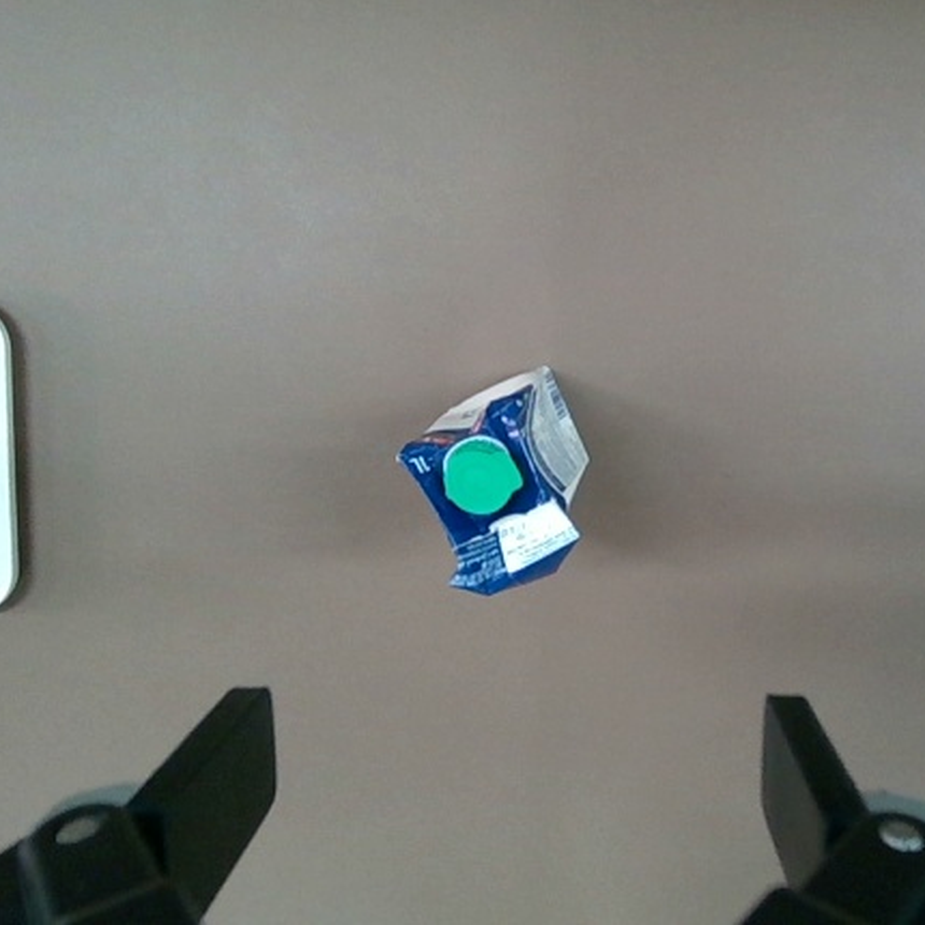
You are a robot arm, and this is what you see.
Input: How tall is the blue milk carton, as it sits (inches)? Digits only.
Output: 6.9
